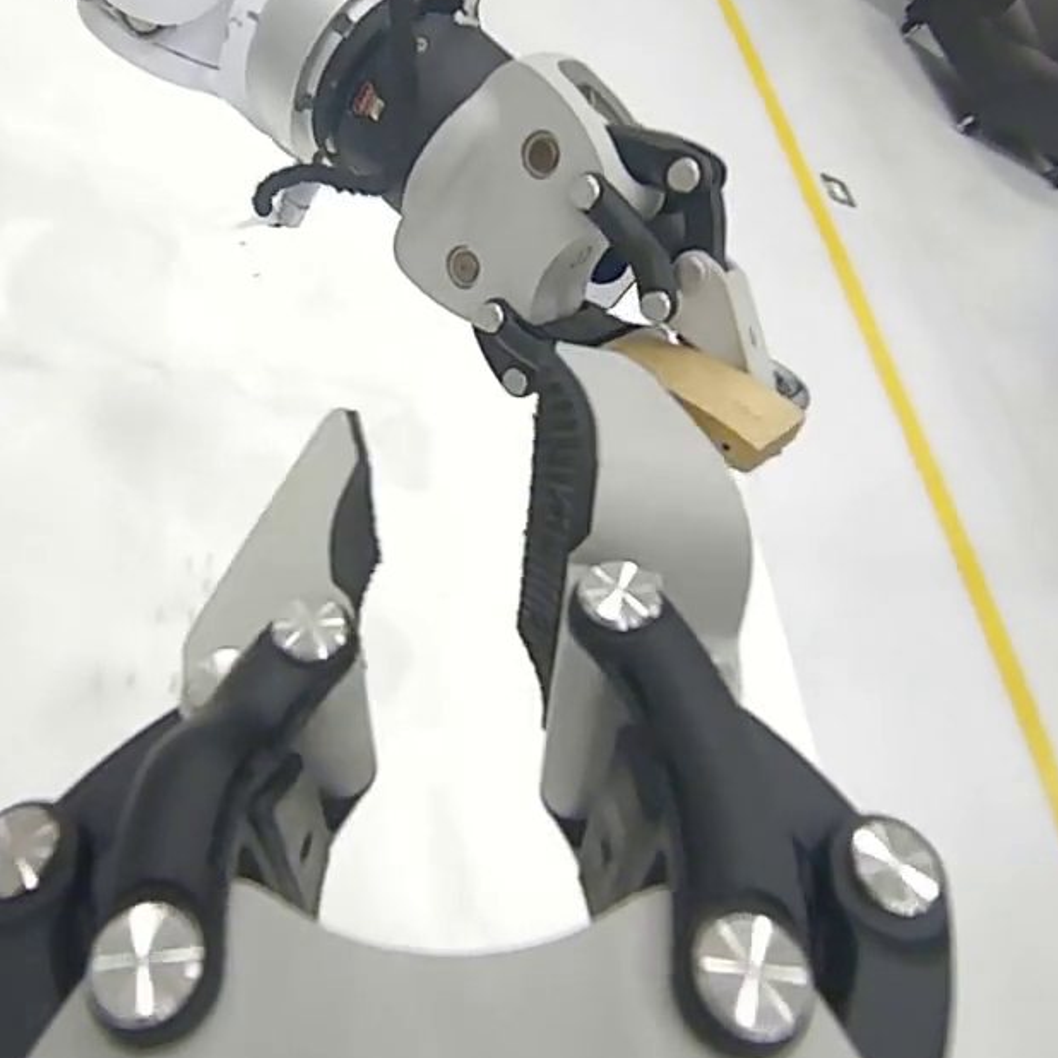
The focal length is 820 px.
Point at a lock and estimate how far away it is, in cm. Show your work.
Pixel: (735, 399)
Edges: (666, 339), (779, 451)
Apparent size = √((779 − 666)² + (451 − 339)²) = 159 px
Real size ≈ 4.0 cm
Distance from the camera = focal length × real size ÷ apparent size = 820 × 4.0 ÷ 159 = 20.6 cm
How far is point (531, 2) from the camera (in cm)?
223.3
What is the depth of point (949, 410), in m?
2.072
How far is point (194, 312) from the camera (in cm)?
45.0
